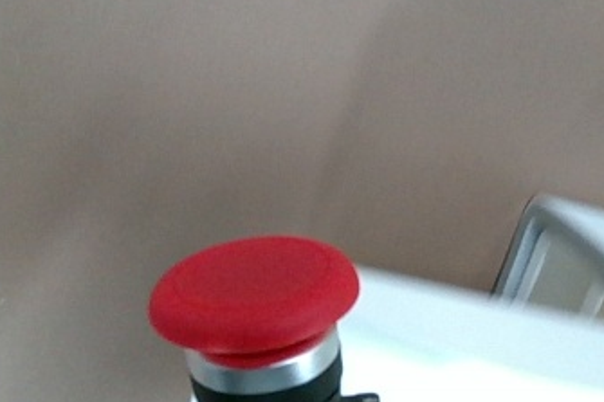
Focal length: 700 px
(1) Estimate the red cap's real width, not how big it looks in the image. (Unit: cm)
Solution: around 3.9 centimetres
